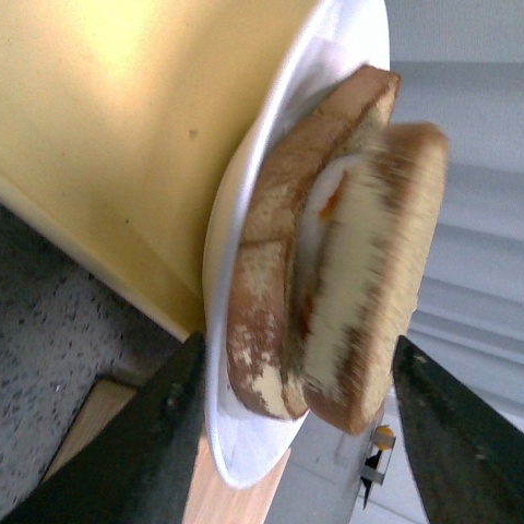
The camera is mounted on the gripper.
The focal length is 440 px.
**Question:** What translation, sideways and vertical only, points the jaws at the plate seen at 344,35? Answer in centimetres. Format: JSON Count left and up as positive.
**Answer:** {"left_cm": -2.3, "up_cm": 6.2}

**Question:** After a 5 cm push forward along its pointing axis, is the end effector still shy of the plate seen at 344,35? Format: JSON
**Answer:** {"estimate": true}

